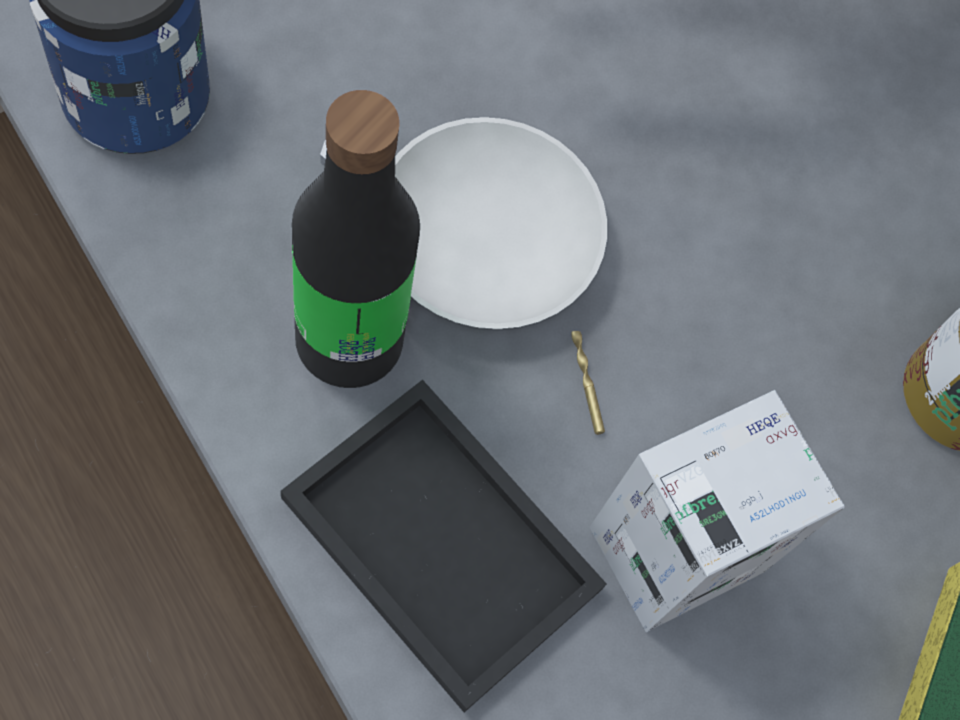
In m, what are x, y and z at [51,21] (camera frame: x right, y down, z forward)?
(-0.216, -0.171, 0.732)

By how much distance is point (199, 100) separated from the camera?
821mm

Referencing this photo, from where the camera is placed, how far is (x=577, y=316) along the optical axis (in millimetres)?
824

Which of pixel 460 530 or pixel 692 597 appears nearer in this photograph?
pixel 692 597

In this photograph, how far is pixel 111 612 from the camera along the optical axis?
1508mm

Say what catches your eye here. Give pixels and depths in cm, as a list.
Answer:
- tray [442, 543]: 76.4 cm
- bottle [354, 248]: 64.9 cm

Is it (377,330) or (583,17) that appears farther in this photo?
(583,17)

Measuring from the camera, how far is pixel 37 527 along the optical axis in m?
1.532

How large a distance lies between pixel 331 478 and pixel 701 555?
0.718 feet

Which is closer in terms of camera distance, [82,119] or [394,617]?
[394,617]

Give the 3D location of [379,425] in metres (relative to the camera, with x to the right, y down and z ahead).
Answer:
(-0.054, 0.035, 0.773)

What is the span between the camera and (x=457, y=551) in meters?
0.763

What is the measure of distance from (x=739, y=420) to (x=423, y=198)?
9.95 inches

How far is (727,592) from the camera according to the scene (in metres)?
0.774

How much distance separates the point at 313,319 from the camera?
28.40 inches

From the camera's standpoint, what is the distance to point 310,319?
0.725 metres

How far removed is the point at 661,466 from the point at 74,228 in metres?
0.371

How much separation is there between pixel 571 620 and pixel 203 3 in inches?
16.82
